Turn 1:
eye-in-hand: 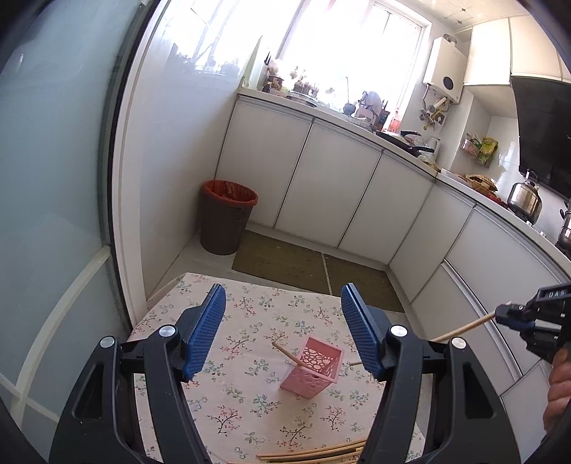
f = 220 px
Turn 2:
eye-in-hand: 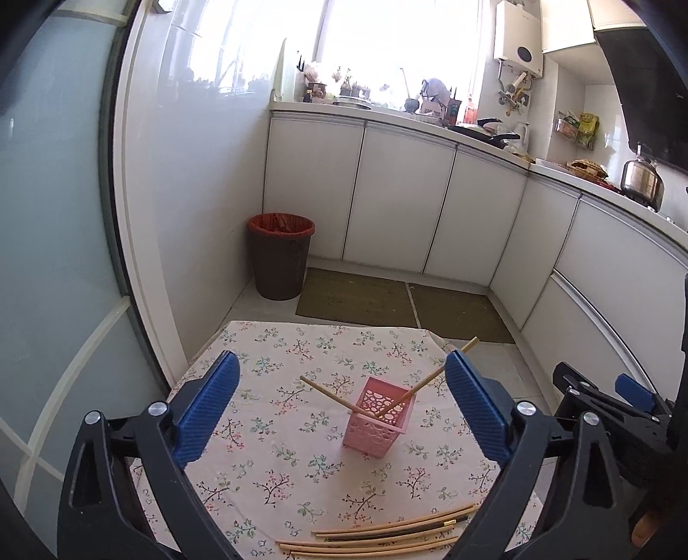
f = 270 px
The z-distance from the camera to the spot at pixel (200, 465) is 26.8 centimeters.
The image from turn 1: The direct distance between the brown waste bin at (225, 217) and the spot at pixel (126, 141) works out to 73.6 centimeters.
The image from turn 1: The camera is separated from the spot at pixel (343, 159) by 107.4 centimeters.
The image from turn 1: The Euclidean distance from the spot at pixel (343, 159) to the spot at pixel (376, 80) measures 101.7 centimeters.
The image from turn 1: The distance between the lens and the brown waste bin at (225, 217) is 93.5 centimeters.
